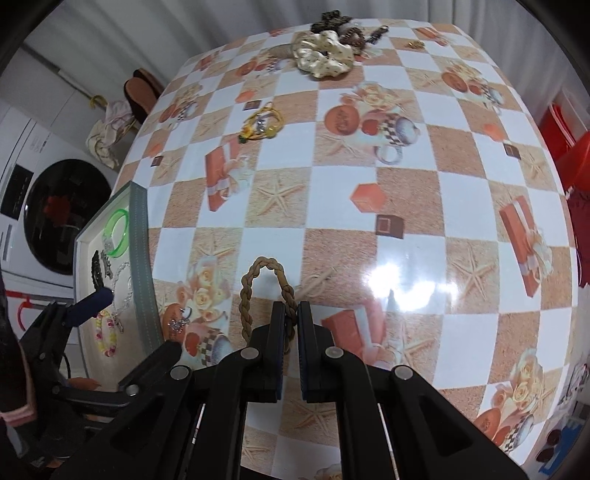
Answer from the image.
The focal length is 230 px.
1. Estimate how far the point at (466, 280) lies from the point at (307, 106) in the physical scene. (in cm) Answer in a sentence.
Going straight from the point at (307, 106) to the point at (466, 280) covers 26.1 centimetres.
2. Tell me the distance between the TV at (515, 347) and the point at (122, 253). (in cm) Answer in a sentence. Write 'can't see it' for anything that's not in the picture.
can't see it
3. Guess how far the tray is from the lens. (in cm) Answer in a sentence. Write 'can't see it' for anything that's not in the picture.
The tray is at a depth of 25.4 centimetres.
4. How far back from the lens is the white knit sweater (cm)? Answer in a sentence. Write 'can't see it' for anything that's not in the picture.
can't see it
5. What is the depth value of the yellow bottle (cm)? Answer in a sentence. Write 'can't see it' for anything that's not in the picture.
can't see it
